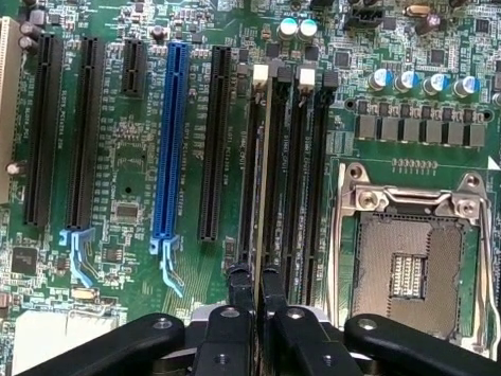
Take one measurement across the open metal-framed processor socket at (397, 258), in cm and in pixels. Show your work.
True size ≈ 7.5 cm
Edge pixels: (330, 253), (491, 265)
Apparent size = √((491 − 330)² + (265 − 253)²) = 161 px
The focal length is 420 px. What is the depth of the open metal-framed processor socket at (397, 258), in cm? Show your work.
Depth = focal length × true size ÷ apparent size = 420 × 7.5 ÷ 161 = 19.6 cm
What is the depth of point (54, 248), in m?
0.200
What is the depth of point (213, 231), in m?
0.191
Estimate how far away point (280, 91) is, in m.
0.192
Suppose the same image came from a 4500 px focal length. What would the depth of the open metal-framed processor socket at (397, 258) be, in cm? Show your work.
Depth = focal length × true size ÷ apparent size = 4500 × 7.5 ÷ 161 = 209.6 cm
